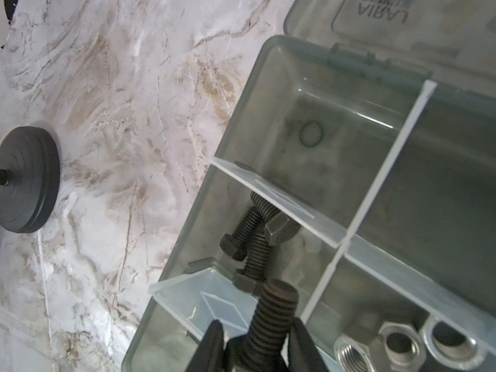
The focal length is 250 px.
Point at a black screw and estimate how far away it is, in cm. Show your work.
Pixel: (272, 319)
Edge pixels: (251, 319), (287, 333)
Span in pixels = sqrt((287 - 251)^2 + (333 - 319)^2) = 39 px
Physical span: about 1.3 cm
Depth = focal length * physical span / span in pixels = 250 * 1.3 / 39 = 8.3 cm
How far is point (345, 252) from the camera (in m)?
0.092
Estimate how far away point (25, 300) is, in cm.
28.2
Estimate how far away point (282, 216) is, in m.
0.137
